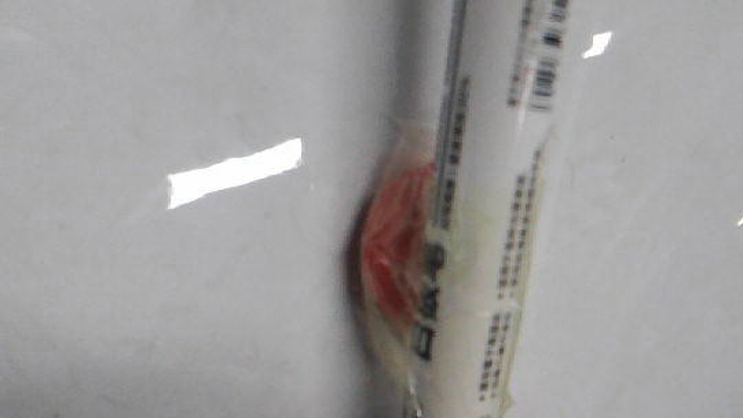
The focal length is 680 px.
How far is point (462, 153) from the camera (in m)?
0.085
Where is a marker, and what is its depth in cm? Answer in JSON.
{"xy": [509, 33], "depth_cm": 8.0}
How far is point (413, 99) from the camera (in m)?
0.105
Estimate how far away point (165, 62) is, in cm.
8.4
